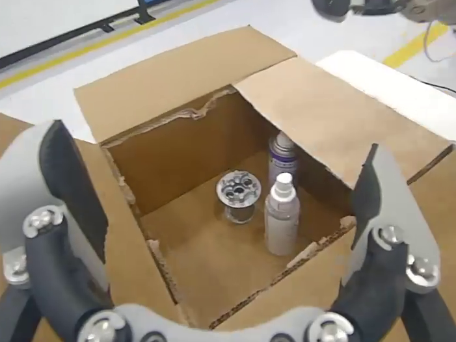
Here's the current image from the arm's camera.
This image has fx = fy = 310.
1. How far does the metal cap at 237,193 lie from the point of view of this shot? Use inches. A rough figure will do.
From the lens, the metal cap at 237,193 is about 16 in away.
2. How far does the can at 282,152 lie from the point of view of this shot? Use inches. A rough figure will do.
From the lens, the can at 282,152 is about 15 in away.
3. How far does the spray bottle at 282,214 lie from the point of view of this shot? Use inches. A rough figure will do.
From the lens, the spray bottle at 282,214 is about 13 in away.
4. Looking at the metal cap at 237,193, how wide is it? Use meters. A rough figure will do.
The real width of the metal cap at 237,193 is roughly 0.06 m.
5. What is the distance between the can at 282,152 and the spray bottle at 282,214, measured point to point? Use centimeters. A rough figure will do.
Going straight from the can at 282,152 to the spray bottle at 282,214 covers 8 cm.
